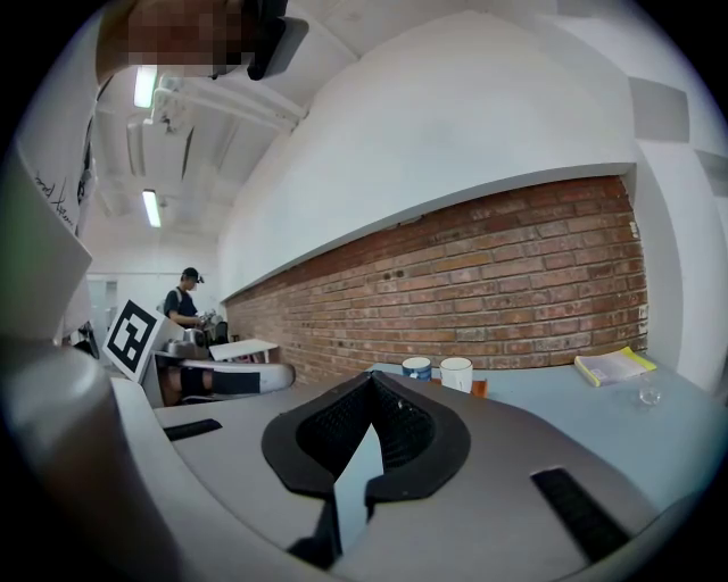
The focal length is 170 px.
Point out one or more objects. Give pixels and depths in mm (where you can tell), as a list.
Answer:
- yellow book (614, 367)
- small clear glass (650, 395)
- brick wall (512, 283): 508 mm

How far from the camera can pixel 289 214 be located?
3.718 ft

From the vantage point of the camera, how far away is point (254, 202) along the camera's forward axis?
67.66 inches

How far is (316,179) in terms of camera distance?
3.088 ft

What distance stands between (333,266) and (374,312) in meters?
0.397

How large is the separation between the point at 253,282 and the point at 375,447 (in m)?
1.917

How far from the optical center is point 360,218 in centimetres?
74.1

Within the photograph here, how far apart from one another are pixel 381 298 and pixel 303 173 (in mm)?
1038

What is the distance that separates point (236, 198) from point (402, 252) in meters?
3.403

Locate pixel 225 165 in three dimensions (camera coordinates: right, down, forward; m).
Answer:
(-2.020, -1.760, 1.699)

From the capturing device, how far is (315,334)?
1.178 m

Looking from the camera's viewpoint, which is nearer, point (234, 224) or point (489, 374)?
point (489, 374)

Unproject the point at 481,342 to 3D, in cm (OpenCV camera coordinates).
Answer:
(43.4, 20.5, 57.1)

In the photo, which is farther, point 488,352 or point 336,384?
point 488,352

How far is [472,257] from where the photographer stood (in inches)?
23.32

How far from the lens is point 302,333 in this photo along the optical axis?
1.292 m

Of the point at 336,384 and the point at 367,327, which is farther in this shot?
the point at 367,327

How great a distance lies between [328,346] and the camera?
3.600 feet
